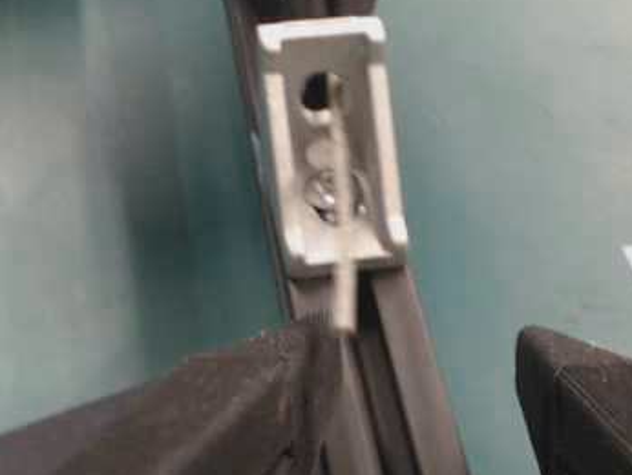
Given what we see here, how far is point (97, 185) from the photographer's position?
0.245 meters

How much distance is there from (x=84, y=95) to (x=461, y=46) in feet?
0.294

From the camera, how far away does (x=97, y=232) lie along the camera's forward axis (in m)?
0.235

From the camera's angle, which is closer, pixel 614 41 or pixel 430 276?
pixel 430 276

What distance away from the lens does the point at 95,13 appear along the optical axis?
0.285 meters

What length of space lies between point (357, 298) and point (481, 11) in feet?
0.450

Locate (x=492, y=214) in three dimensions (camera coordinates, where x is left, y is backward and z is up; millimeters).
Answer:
(-37, -243, 5)

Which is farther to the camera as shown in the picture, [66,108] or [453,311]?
[66,108]

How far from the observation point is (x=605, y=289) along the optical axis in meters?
0.229

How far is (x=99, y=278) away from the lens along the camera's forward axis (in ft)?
0.744

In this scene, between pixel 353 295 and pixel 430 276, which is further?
pixel 430 276

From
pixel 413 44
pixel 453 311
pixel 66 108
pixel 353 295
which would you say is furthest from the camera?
pixel 413 44

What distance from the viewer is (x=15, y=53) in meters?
0.274

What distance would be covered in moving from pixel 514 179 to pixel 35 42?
0.379ft

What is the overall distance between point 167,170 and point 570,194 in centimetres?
8.6

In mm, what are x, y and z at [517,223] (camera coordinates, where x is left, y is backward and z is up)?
(-42, -241, 3)

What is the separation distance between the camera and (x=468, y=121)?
26.3 centimetres

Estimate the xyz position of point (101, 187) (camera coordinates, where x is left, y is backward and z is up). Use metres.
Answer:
(0.044, -0.244, 0.010)

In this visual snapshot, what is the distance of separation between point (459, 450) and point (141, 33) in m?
0.158

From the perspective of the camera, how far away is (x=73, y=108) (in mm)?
261

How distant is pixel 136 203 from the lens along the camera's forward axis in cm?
24.1

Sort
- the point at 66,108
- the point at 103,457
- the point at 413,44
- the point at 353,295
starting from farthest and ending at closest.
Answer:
1. the point at 413,44
2. the point at 66,108
3. the point at 353,295
4. the point at 103,457
